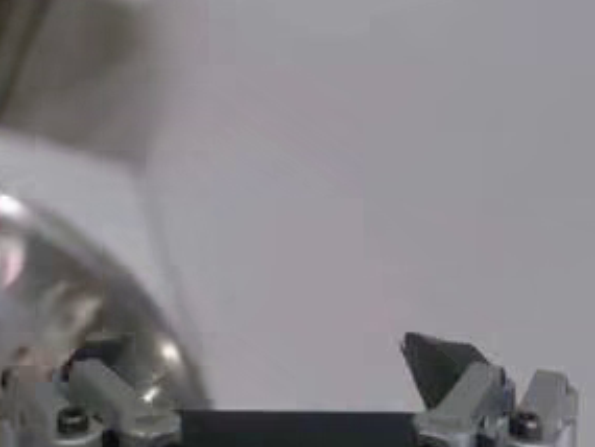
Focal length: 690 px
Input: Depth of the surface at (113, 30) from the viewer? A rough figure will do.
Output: 1045 mm
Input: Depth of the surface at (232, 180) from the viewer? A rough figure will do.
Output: 689 mm
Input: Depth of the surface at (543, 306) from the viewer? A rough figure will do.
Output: 400 mm
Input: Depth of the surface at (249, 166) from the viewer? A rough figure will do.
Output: 668 mm
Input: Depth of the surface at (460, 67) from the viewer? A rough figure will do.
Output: 478 mm
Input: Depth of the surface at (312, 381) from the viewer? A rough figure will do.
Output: 545 mm
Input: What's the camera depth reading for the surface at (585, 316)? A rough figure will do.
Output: 380 mm
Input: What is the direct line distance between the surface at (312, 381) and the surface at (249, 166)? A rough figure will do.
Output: 224 mm
